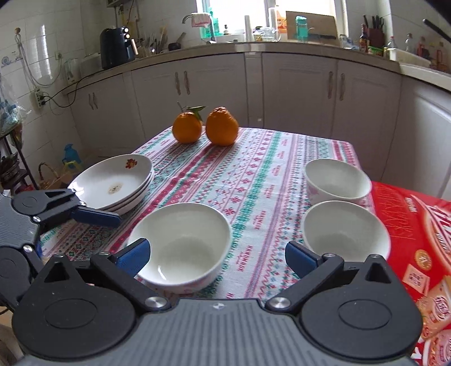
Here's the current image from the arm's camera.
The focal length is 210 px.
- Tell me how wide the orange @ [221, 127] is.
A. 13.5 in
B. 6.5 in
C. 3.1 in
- C. 3.1 in
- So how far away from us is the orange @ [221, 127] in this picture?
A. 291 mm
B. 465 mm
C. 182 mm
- B. 465 mm
